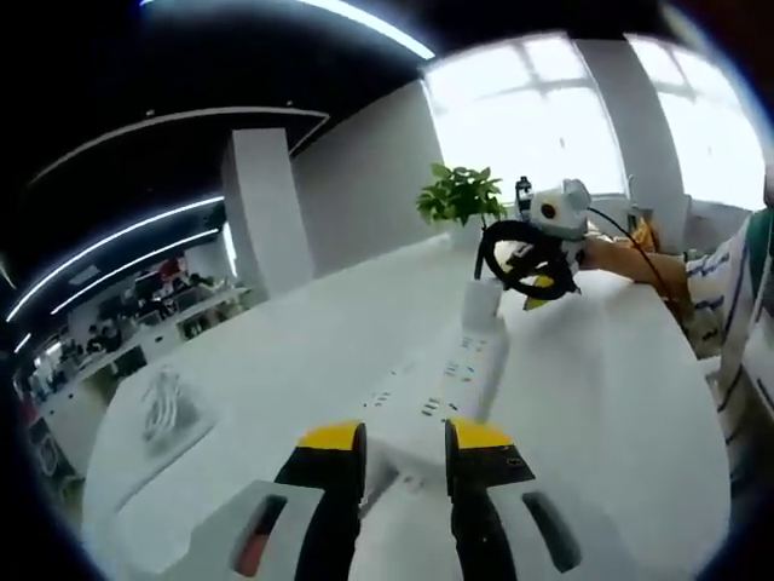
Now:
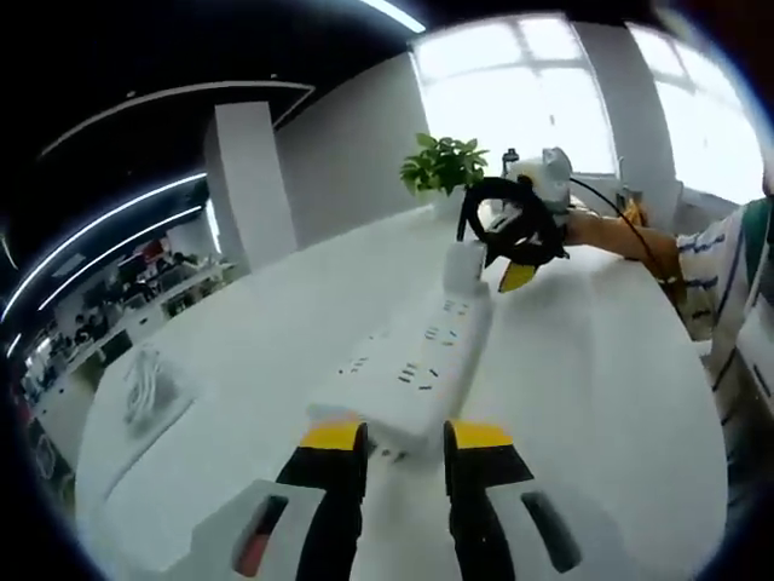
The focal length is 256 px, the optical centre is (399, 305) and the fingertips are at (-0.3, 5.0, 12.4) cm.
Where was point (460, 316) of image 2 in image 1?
[477, 352]
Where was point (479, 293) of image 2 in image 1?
[496, 329]
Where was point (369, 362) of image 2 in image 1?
[391, 397]
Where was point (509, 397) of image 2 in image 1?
[524, 426]
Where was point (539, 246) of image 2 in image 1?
[553, 283]
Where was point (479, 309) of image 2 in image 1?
[496, 345]
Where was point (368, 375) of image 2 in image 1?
[391, 409]
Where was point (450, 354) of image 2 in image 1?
[468, 389]
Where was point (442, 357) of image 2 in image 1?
[460, 392]
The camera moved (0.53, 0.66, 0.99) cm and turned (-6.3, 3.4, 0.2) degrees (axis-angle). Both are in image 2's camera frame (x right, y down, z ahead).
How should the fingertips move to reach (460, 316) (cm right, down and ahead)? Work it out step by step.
In image 1: (477, 352)
Lens distortion: small
Without the rotation = (477, 352) rotated by (6.3, -3.4, -0.2) degrees = (460, 323)
Parallax in y = 323 − 316 = 7 px, too small to triangulate
Estimated depth ≈ 20.4 cm
Right of the camera = (x − centre x) × depth / focal length = (460 − 399) × 20.4 / 256 = 4.9 cm
Down from the camera = (y − centre y) × depth / focal length = (316 − 305) × 20.4 / 256 = 0.9 cm
From the fingertips = (right, down, depth) − fingertips = (4.9, 0.9, 20.4) − (-0.3, 5.0, 12.4) = (5.2, -4.1, 8.0) cm
Between the fingers? no
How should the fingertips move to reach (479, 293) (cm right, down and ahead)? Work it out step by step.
In image 1: (496, 329)
Lens distortion: small
Without the rotation = (496, 329) rotated by (6.3, -3.4, -0.2) degrees = (479, 300)
Parallax in y = 300 − 293 = 7 px, too small to triangulate
Estimated depth ≈ 23.5 cm
Right of the camera ≈ 7.6 cm
Down from the camera ≈ -1.1 cm
From the fingertips = (right, down, depth) − fingertips = (7.6, -1.1, 23.5) − (-0.3, 5.0, 12.4) = (7.9, -6.1, 11.1) cm
Between the fingers? no
